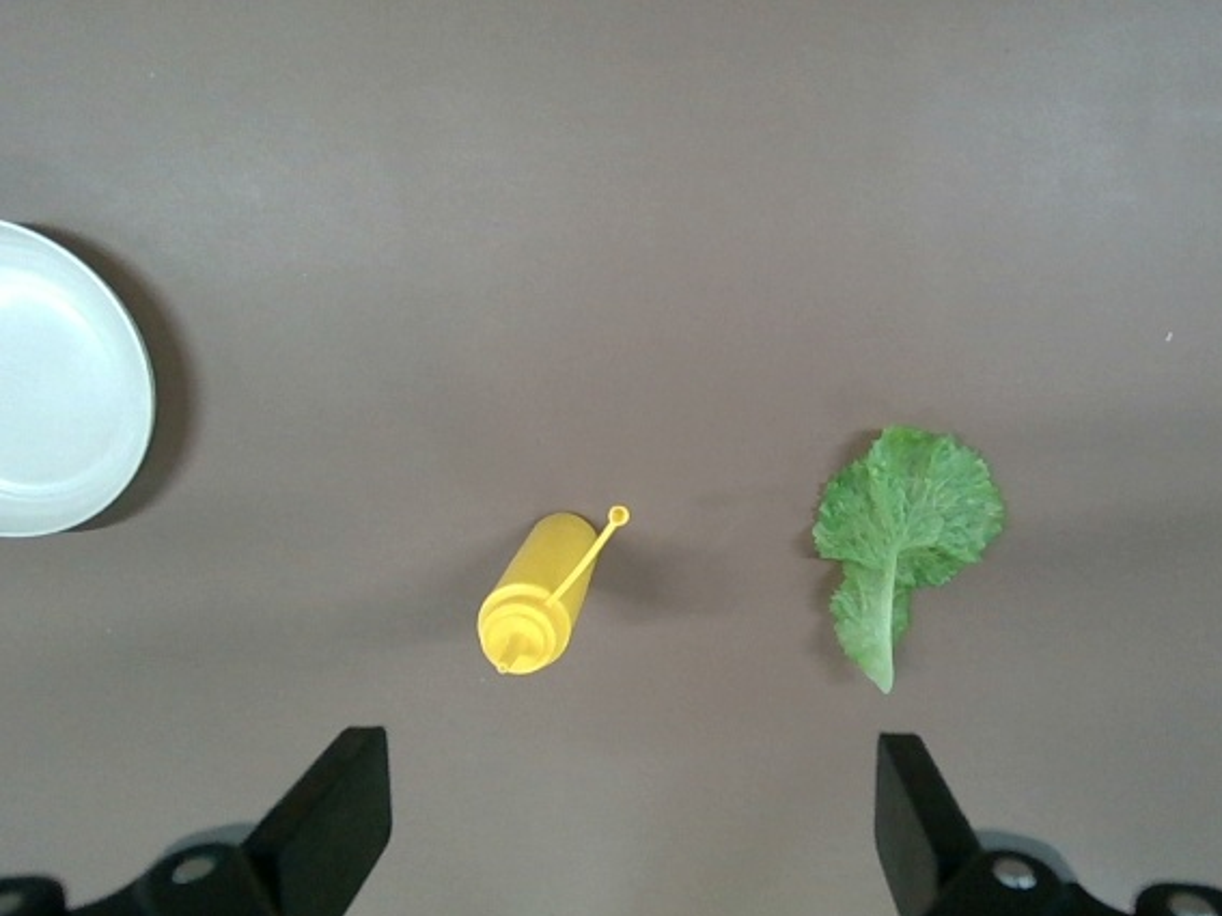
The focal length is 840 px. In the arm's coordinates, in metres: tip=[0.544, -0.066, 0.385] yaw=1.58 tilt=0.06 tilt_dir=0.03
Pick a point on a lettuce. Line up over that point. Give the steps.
Lettuce: at (906, 535)
Spot straight below the gripper: (671, 436)
Error right in the image ~ 0.150 m
Error up in the image ~ -0.063 m
Image right, in the arm's axes = (cos(yaw), sin(yaw)) = (cos(1.58), sin(1.58)) = (-0.009, 1.000)
Image up, in the arm's axes = (-sin(yaw), cos(yaw)) = (-1.000, -0.009)
Move = error right * image right + error up * image up = 0.150 * (-0.009, 1.000) + (-0.063) * (-1.000, -0.009) = (0.062, 0.151) m
Goal = tip + move = (0.544, -0.066) + (0.062, 0.151) = (0.606, 0.085) m
Distance to move = sqrt(0.062**2 + 0.151**2) = 0.163 m
Lined up to begin with (within 0.02 m)? 0.163 >= 0.02, so no
